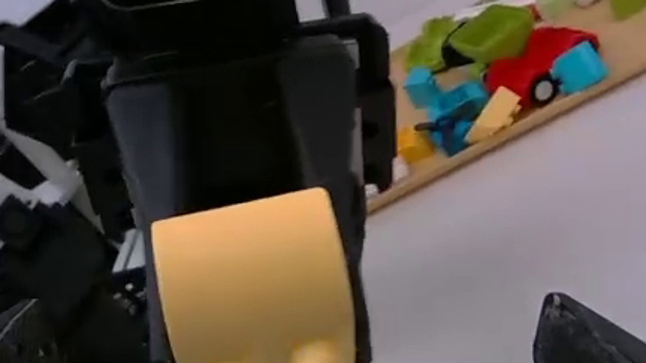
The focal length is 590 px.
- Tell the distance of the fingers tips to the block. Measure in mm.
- 10 mm
